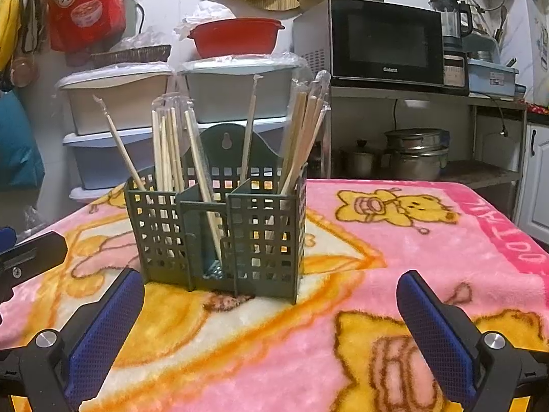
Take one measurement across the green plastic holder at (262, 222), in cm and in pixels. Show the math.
Real size ≈ 17.6 cm
Edges: (205, 289), (225, 123)
Apparent size = sqrt((225 - 205)^2 + (289 - 123)^2) = 167 px
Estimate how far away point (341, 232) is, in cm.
42.6
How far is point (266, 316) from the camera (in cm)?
26.4
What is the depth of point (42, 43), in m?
0.872
